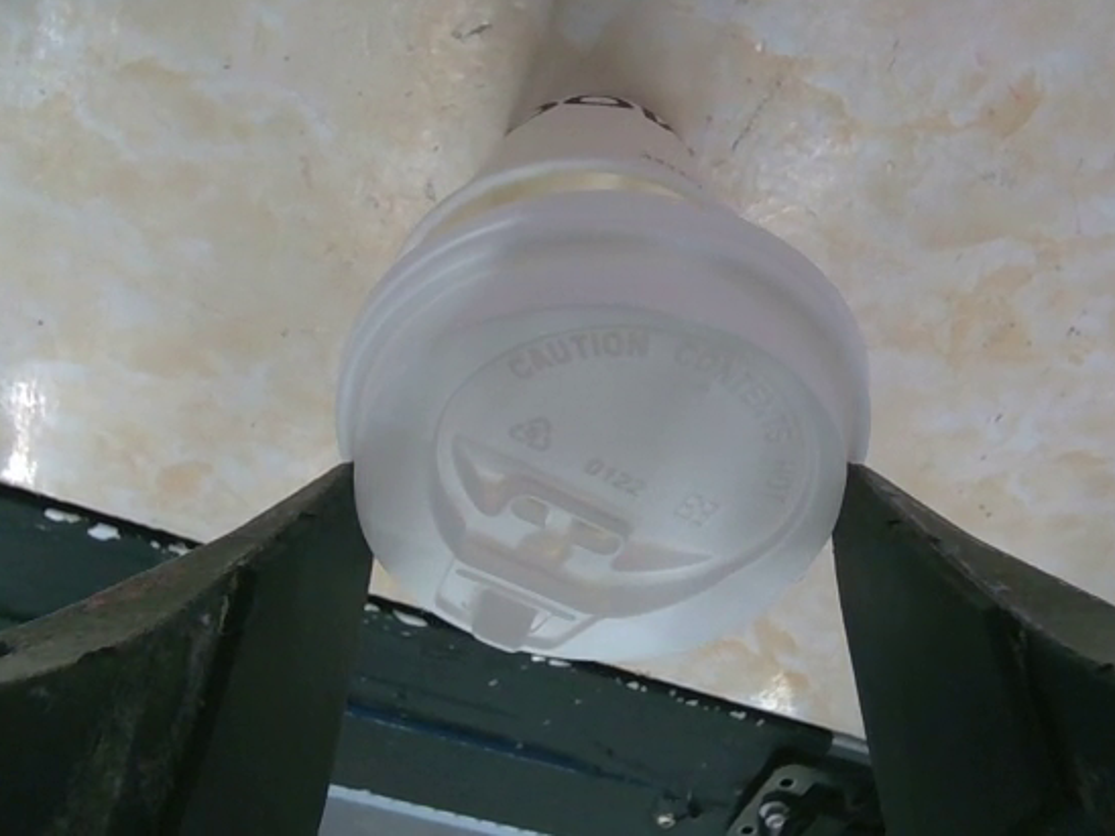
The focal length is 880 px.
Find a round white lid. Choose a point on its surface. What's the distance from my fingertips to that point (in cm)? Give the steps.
Where the fingertips would meet: pixel (605, 475), depth ≈ 14.9 cm
Round white lid: pixel (601, 420), depth ≈ 12.9 cm
Forward = object depth − fingertip depth = 12.9 − 14.9 = -2.0 cm
Right of the fingertips ≈ 0.0 cm
Down from the fingertips ≈ -1.1 cm
Distance = √(forward² + right² + down²) = √((-2.0)² + 0.0² + (-1.1)²) = 2.3 cm
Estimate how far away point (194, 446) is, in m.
0.328
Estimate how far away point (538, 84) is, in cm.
26.6
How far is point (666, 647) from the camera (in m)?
0.152
